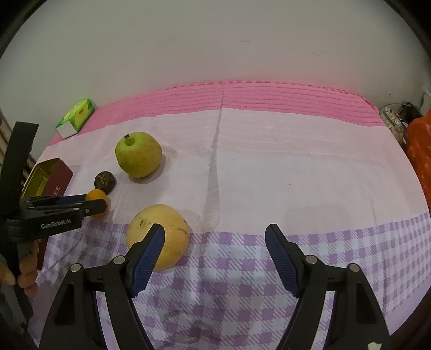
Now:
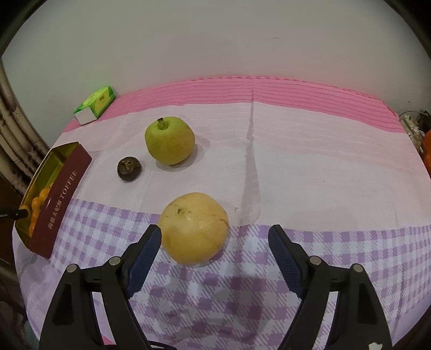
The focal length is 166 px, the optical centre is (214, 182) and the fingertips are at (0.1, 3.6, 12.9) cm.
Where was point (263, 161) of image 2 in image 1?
[225, 169]
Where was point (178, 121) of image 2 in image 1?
[144, 136]
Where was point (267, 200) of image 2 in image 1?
[226, 208]
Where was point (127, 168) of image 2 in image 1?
[102, 182]
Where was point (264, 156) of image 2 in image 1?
[228, 163]
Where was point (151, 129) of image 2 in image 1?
[120, 145]
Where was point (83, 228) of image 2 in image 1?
[68, 240]
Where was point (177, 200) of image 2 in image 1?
[141, 213]
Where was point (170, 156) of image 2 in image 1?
[138, 170]
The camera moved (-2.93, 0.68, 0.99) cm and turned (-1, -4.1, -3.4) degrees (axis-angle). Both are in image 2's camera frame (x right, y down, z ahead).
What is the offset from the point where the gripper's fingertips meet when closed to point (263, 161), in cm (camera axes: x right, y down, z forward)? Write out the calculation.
Same point in image 1: (225, 169)
Lens distortion: small
Corrected for the turn = (225, 169) rotated by (1, 4.1, 3.4) degrees = (238, 167)
Shift in x = 238 − 263 = -25 px
Pixels from centre = 238 − 214 = 24 px
Depth = (focal length × move right − pixels from centre × move ahead) / shift = (166 × (-2.93) − 24 × 0.99) / (-25) = (-486.38 − 23.76) / (-25) = -510.14 / (-25) = 20.4 cm
Right of the camera = (x − centre x) × depth / focal length = (263 − 214) × 20.4 / 166 = 6.0 cm
Down from the camera = (y − centre y) × depth / focal length = (161 − 182) × 20.4 / 166 = -2.6 cm
From the fingertips = (right, down, depth) − fingertips = (6.0, -2.6, 20.4) − (0.1, 3.6, 12.9) = (5.9, -6.2, 7.5) cm
Between the fingers? no
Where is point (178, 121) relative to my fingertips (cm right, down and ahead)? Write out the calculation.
Same point in image 1: (144, 136)
Lens distortion: too large to triangulate
Depth ≈ 19.3 cm
Right of the camera ≈ -4.5 cm
Down from the camera ≈ -7.5 cm
From the fingertips = (right, down, depth) − fingertips = (-4.5, -7.5, 19.3) − (0.1, 3.6, 12.9) = (-4.6, -11.1, 6.4) cm
Between the fingers? no
